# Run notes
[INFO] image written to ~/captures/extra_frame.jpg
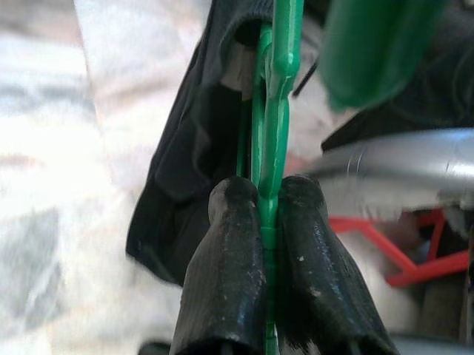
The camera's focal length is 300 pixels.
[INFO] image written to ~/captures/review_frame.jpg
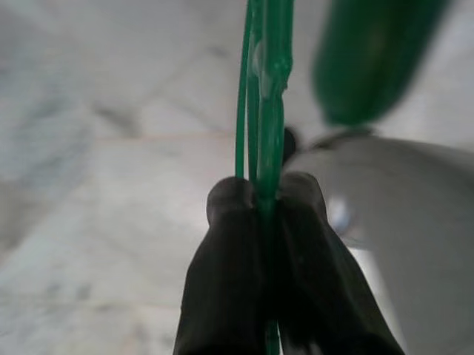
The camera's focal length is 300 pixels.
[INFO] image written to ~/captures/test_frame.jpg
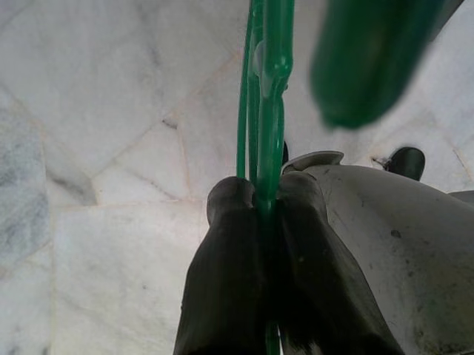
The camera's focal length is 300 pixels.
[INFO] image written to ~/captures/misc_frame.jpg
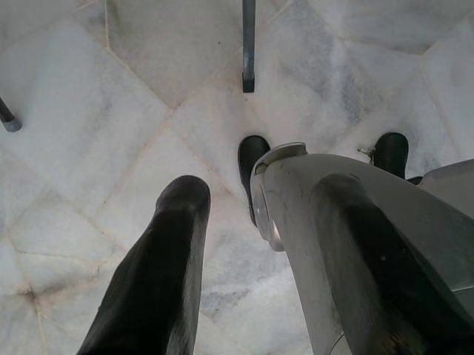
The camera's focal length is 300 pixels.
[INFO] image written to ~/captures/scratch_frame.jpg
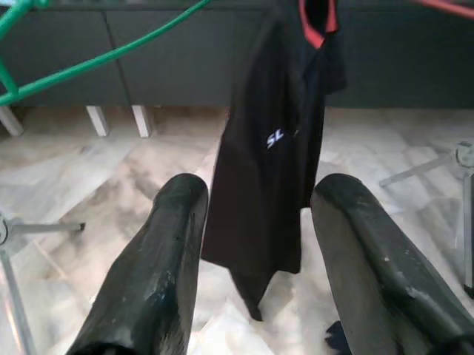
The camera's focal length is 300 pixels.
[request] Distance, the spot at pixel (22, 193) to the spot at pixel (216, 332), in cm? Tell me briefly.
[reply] Estimated: 89.0 centimeters.
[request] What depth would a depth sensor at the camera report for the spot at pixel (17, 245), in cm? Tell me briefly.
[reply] Looks like 94.4 centimeters.
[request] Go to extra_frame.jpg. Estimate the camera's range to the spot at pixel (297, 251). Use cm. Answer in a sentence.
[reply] I'd say 6.3 centimeters.
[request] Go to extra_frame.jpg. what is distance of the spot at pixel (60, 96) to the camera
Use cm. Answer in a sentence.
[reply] The depth is 84.4 centimeters.
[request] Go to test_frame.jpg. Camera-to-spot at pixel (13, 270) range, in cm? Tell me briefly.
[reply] Estimated at 68.2 centimeters.
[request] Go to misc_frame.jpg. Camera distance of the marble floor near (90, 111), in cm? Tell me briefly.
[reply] About 57.4 centimeters.
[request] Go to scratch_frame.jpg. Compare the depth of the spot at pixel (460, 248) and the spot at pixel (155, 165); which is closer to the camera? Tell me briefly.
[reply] Going with the spot at pixel (460, 248).
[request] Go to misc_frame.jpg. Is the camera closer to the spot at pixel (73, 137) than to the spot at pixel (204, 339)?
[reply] Yes
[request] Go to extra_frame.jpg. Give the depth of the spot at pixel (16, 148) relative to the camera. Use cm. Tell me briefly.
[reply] Looks like 75.3 centimeters.
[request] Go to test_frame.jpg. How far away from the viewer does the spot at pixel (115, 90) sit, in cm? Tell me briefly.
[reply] Somewhere near 60.9 centimeters.
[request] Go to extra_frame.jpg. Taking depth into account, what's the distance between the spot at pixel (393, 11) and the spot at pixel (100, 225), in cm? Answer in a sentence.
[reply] It comes to 78.5 centimeters.
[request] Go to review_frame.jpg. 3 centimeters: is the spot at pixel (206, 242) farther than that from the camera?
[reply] Yes
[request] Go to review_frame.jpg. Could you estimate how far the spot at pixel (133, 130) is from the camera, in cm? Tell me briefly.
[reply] Looks like 61.0 centimeters.
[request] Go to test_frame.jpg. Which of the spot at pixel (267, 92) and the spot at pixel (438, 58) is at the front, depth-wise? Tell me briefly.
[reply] The spot at pixel (267, 92), I think.
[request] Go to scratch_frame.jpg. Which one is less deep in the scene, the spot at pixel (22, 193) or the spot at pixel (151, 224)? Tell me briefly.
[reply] The spot at pixel (151, 224), it seems.
